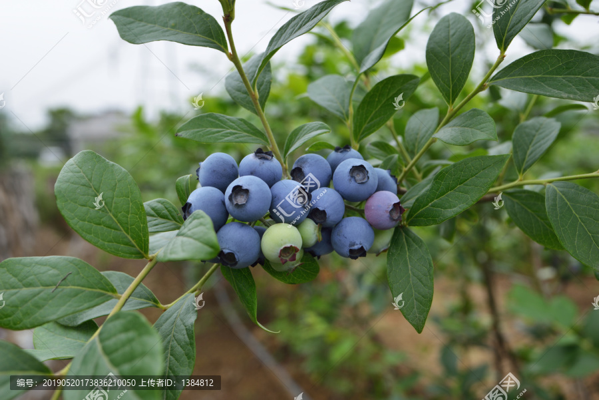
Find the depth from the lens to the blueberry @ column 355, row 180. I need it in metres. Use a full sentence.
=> In camera coordinates, the blueberry @ column 355, row 180 has a depth of 0.145 metres.
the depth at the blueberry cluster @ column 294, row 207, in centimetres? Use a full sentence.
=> From where the picture was taken, the blueberry cluster @ column 294, row 207 is about 13.6 centimetres away.
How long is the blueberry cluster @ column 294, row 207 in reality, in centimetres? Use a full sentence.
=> The longest measurement of the blueberry cluster @ column 294, row 207 is around 7.3 centimetres.
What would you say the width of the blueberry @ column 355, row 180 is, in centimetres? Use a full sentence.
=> The real width of the blueberry @ column 355, row 180 is roughly 1.5 centimetres.
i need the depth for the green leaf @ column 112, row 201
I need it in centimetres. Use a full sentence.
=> The distance from the camera to the green leaf @ column 112, row 201 is 13.7 centimetres.
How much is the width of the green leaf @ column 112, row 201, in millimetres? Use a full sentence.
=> The real width of the green leaf @ column 112, row 201 is roughly 25 millimetres.
